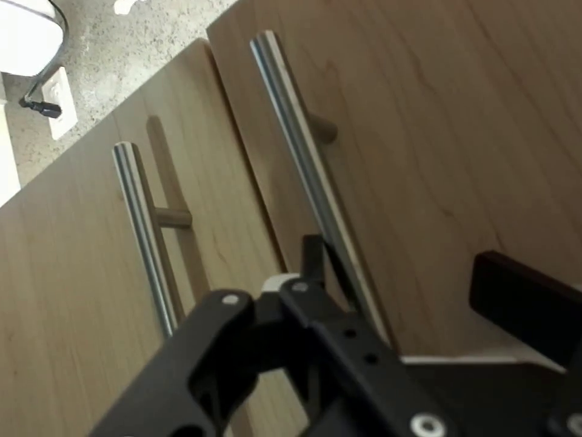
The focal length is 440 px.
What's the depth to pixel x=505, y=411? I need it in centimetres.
8.0 cm
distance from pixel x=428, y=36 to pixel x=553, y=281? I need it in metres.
0.105 m
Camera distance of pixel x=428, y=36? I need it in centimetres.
17.3 cm
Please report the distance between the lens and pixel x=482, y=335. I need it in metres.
0.154 m
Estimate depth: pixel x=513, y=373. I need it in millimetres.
90 mm
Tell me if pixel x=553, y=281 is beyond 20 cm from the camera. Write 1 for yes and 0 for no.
0
